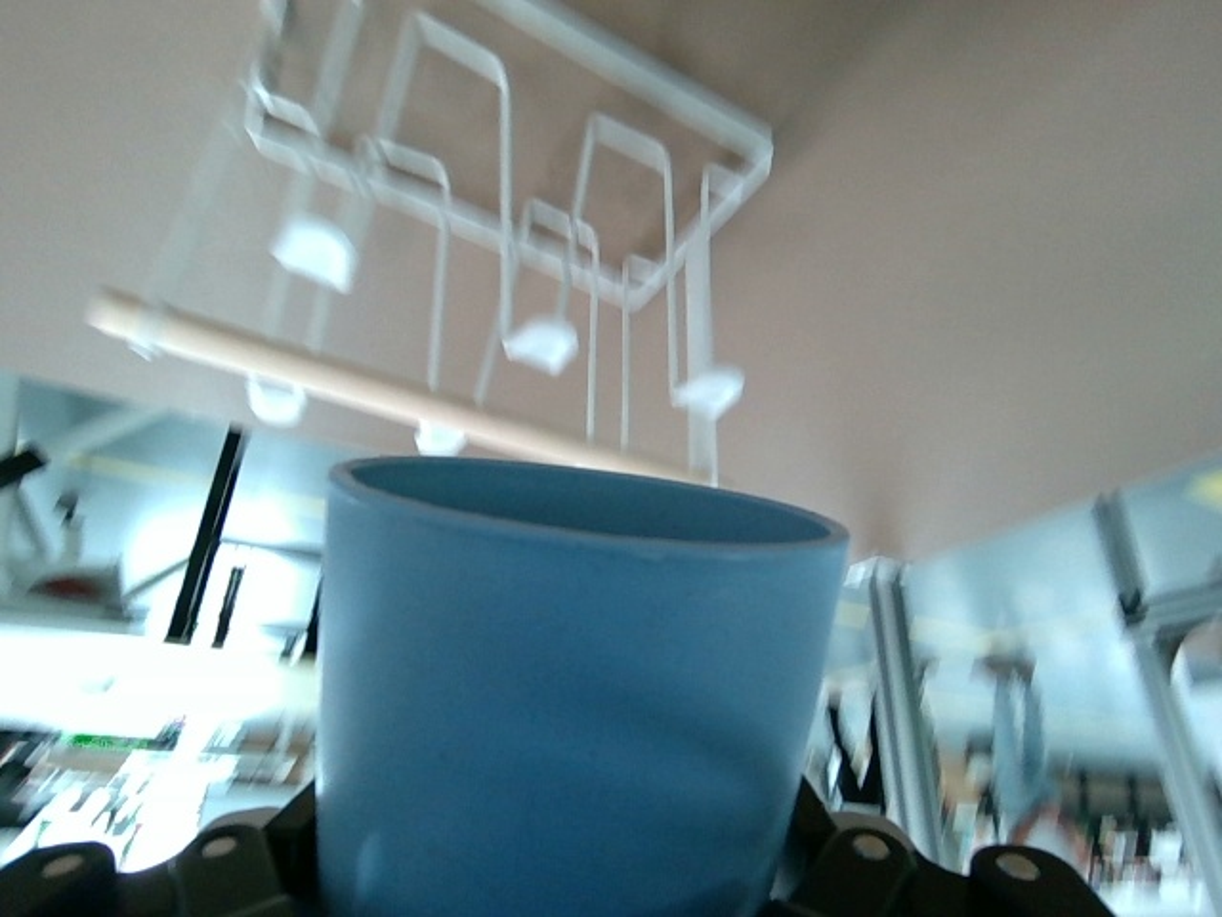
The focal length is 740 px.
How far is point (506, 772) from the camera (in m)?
0.08
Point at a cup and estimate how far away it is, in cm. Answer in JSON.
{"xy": [575, 698], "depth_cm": 7.8}
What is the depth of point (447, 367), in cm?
54.7
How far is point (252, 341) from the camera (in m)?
0.25
